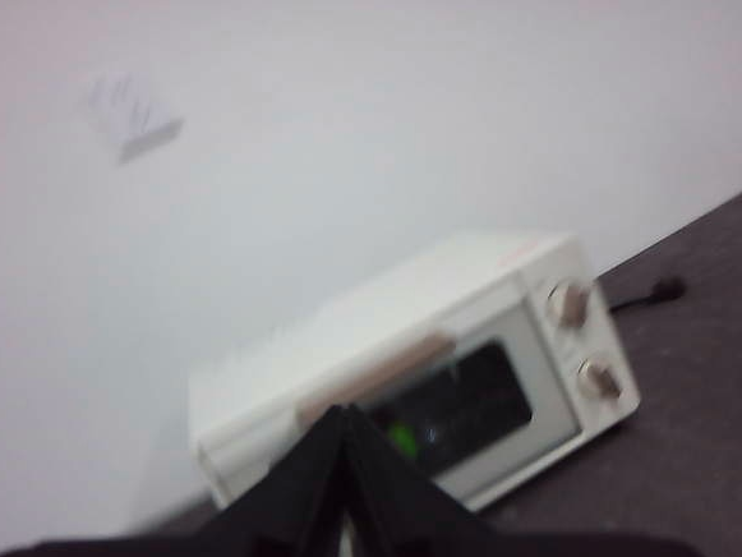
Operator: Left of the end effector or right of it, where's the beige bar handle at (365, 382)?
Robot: right
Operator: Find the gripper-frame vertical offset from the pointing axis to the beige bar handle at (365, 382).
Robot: down by 13.1 cm
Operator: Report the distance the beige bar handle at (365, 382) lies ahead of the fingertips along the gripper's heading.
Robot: 27.7 cm
